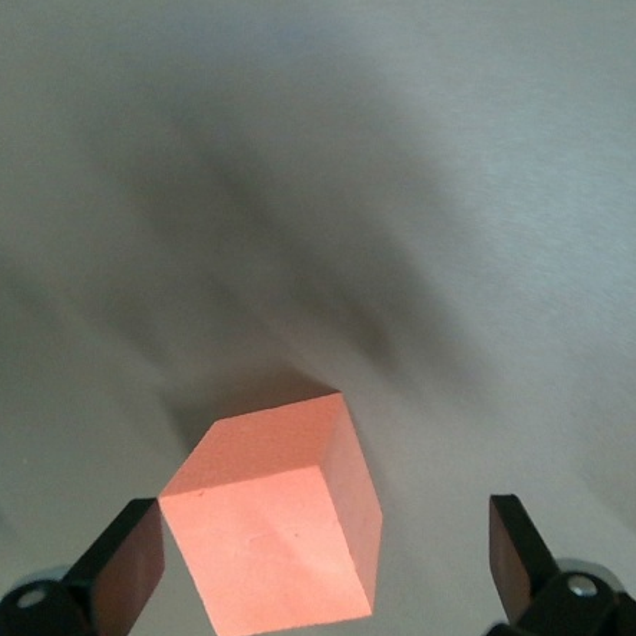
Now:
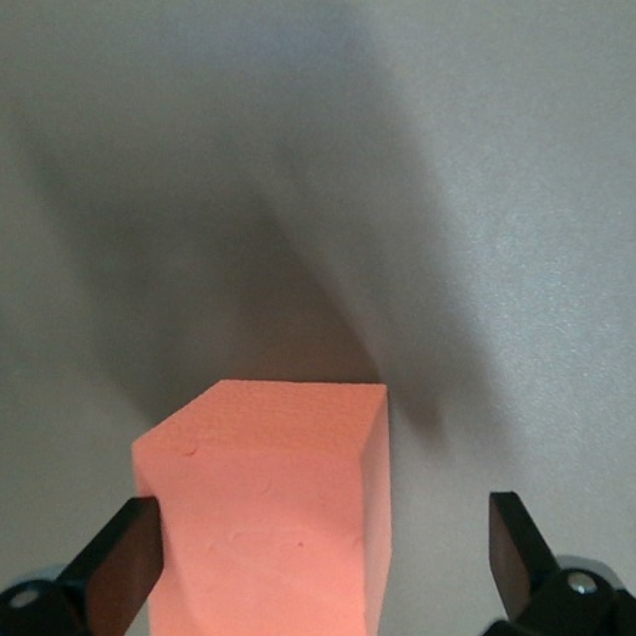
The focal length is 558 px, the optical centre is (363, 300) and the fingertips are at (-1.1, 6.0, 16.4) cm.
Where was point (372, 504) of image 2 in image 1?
[345, 489]
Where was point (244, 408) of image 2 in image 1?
[235, 444]
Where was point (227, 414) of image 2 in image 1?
[222, 453]
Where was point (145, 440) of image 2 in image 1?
[166, 492]
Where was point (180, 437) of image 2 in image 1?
[190, 482]
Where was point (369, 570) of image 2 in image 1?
[353, 538]
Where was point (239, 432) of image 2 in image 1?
[232, 467]
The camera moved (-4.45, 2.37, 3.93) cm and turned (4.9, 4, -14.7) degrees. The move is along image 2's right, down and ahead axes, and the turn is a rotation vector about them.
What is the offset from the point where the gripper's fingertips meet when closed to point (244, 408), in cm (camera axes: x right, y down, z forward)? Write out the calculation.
Match in image 1: (235, 444)
Lens distortion: small
With the camera's turn undone = (235, 444) rotated by (-4.9, -4, 14.7) degrees = (150, 455)
Shift in x = 150 - 244 = -94 px
Pixels from centre = 150 - 363 = -213 px
Depth = (focal length · move right - pixels from centre · move ahead) / shift = (558 · (-4.45) - (-213) · 3.93) / (-94) = (-2483.1 - (-837.09)) / (-94) = -1646.01 / (-94) = 17.5 cm
Right of the camera = (x - centre x) · depth / focal length = (244 - 363) · 17.5 / 558 = -3.7 cm
Down from the camera = (y - centre y) · depth / focal length = (408 - 300) · 17.5 / 558 = 3.4 cm
From the fingertips = (right, down, depth) - fingertips = (-3.7, 3.4, 17.5) - (-1.1, 6.0, 16.4) = (-2.6, -2.6, 1.1) cm
Is that point where the fingertips would close? no
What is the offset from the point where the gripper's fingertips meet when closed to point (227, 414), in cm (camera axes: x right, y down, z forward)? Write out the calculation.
Match in image 1: (222, 453)
Lens distortion: small
With the camera's turn undone = (222, 453) rotated by (-4.9, -4, 14.7) degrees = (134, 461)
Shift in x = 134 - 227 = -93 px
Pixels from centre = 134 - 363 = -229 px
Depth = (focal length · move right - pixels from centre · move ahead) / shift = (558 · (-4.45) - (-229) · 3.93) / (-93) = (-2483.1 - (-899.97)) / (-93) = -1583.13 / (-93) = 17.0 cm
Right of the camera = (x - centre x) · depth / focal length = (227 - 363) · 17.0 / 558 = -4.1 cm
Down from the camera = (y - centre y) · depth / focal length = (414 - 300) · 17.0 / 558 = 3.5 cm
From the fingertips = (right, down, depth) - fingertips = (-4.1, 3.5, 17.0) - (-1.1, 6.0, 16.4) = (-3.0, -2.5, 0.6) cm
Is that point where the fingertips would close? no
